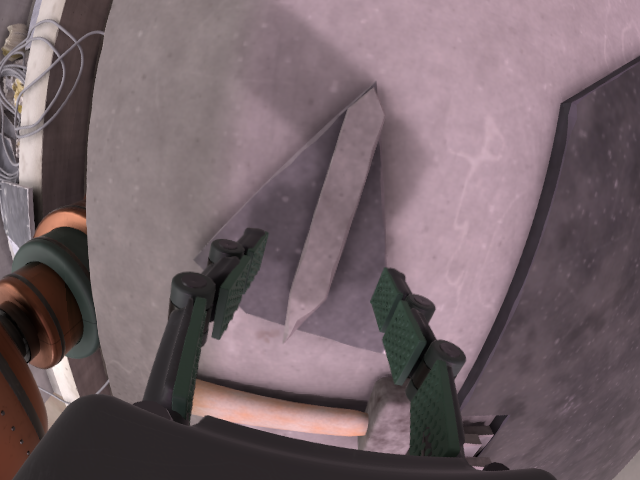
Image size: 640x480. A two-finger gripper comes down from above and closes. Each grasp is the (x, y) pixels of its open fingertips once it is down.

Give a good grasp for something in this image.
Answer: [[296, 217], [361, 237]]

